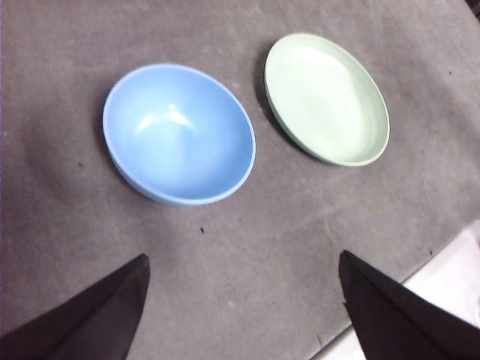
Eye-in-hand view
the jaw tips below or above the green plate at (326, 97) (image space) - below
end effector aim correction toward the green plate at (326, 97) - right: 11 centimetres; up: 1 centimetre
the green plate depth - 49 centimetres
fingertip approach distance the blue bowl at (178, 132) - 24 centimetres
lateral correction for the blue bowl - left
